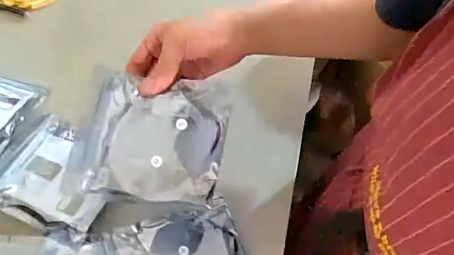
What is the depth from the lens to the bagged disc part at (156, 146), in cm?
41.3
